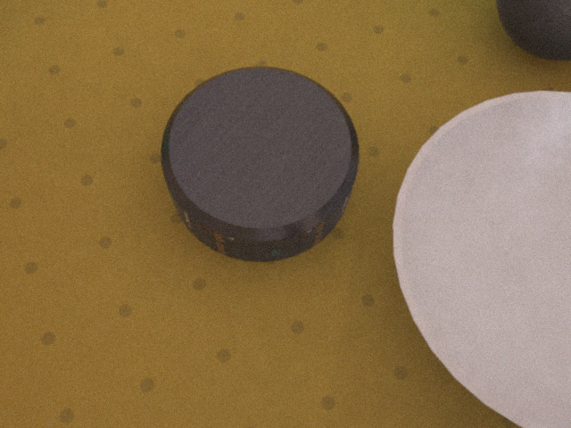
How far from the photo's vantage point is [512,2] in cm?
28.5

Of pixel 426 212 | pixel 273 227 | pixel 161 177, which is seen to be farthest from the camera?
pixel 161 177

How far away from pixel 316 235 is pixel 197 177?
56mm

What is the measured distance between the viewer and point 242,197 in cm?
24.5

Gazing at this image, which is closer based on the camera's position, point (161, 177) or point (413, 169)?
point (413, 169)

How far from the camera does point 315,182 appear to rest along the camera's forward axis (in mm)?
248

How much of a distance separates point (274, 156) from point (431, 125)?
0.094 m

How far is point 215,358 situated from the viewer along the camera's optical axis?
0.833ft

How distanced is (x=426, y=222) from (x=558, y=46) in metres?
0.109

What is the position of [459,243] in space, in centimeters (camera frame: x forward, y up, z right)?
(27.2, -1.4, 7.9)

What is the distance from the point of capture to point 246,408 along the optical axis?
24.6 centimetres

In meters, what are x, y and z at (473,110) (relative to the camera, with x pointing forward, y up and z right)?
(0.257, 0.044, 0.080)

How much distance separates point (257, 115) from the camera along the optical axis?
0.260 meters

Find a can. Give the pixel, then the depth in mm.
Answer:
(260, 162), 251 mm

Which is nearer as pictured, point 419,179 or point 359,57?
point 419,179

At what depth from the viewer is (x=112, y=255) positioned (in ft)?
0.886

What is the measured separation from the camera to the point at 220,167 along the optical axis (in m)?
0.250

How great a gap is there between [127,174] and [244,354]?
0.335ft
